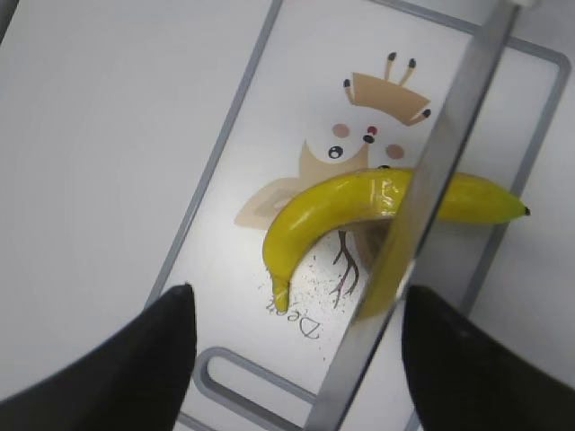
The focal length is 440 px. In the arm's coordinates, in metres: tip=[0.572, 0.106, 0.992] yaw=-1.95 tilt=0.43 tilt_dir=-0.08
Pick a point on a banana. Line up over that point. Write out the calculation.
Banana: at (364, 195)
Where the gripper would land: (331, 260)
Offset right in the image ≈ 0.023 m
Offset up in the image ≈ 0.048 m
Image right, in the arm's axes = (cos(yaw), sin(yaw)) = (cos(-1.95), sin(-1.95)) = (-0.370, -0.929)
Image up, in the arm's axes = (-sin(yaw), cos(yaw)) = (0.929, -0.370)
Move = offset right · image right + offset up · image up = 0.023 · (-0.370, -0.929) + 0.048 · (0.929, -0.370) = (0.036, -0.039) m
Goal = tip + move = (0.572, 0.106) + (0.036, -0.039) = (0.608, 0.067) m
Length of the move = √(0.036² + (-0.039)²) = 0.053 m
Lined up before the move (within 0.02 m)? 0.053 ≥ 0.02, so no
